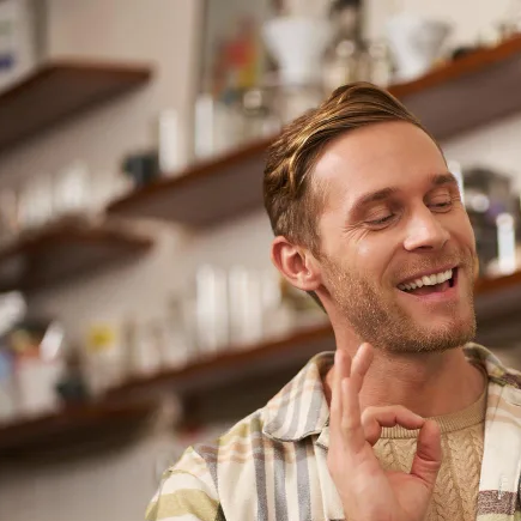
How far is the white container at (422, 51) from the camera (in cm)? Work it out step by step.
Edges: (406, 14), (406, 80)
Real size ≈ 14.8 cm
Apparent size = 80 - 14 = 66 px
Focal length ≈ 1540 px
Distance = focal length · real size / apparent size = 1540 · 14.8 / 66 = 345.3 cm
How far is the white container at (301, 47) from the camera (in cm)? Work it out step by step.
Edges: (262, 34), (332, 34)
Real size ≈ 17.0 cm
Apparent size = 332 - 262 = 70 px
Distance = focal length · real size / apparent size = 1540 · 17.0 / 70 = 374.0 cm
